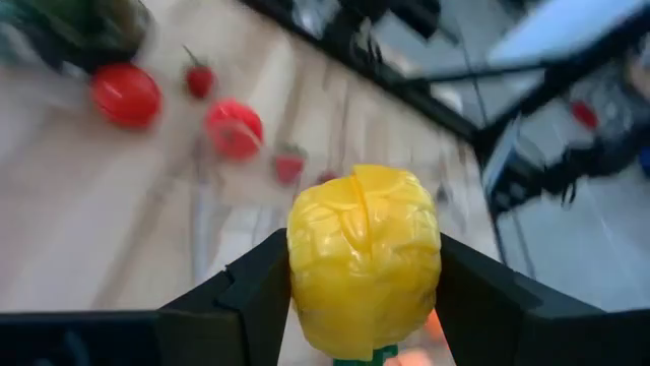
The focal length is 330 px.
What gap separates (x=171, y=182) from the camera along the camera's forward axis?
303 mm

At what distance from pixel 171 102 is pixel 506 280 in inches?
14.22

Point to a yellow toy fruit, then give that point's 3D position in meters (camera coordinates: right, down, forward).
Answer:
[363, 258], at (0.009, 0.018, 0.081)

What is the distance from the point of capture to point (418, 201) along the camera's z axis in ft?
0.298

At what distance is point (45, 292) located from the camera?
0.712ft

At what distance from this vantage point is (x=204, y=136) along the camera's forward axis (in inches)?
13.68

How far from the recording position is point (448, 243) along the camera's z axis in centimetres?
9.3

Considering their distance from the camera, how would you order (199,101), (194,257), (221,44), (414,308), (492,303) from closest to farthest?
(492,303) → (414,308) → (194,257) → (199,101) → (221,44)

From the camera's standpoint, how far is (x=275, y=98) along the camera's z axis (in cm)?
43.8

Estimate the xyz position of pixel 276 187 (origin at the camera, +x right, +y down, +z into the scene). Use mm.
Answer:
(-56, 2, 364)

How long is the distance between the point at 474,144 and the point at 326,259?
26.95 inches

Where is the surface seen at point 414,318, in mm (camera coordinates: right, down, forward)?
(24, 36, 90)

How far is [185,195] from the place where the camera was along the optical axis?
303 millimetres

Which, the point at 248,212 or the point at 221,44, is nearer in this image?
the point at 248,212

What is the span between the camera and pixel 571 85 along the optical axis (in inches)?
21.85

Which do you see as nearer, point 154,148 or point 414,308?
point 414,308

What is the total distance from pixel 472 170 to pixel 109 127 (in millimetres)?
587
